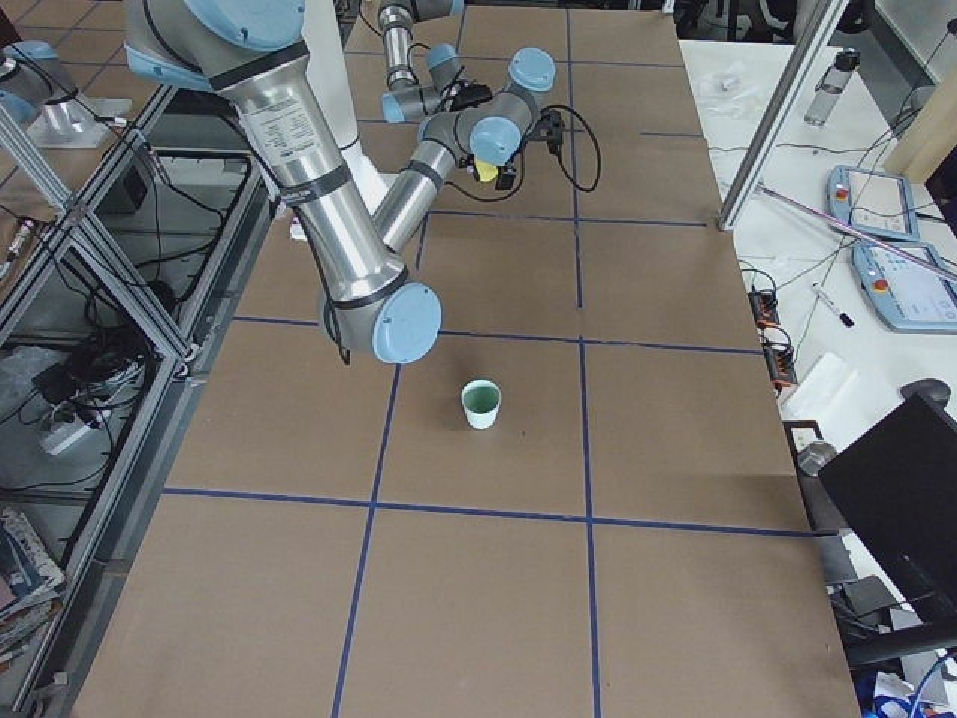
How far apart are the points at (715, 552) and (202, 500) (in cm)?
93.7
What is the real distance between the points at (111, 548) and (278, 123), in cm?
176.8
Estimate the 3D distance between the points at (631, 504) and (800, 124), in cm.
159.2
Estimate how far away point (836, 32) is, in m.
1.00
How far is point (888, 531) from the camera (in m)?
0.88
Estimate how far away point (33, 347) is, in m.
2.06
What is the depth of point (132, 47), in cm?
63.9
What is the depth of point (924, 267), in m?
1.43
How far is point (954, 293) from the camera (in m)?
1.41
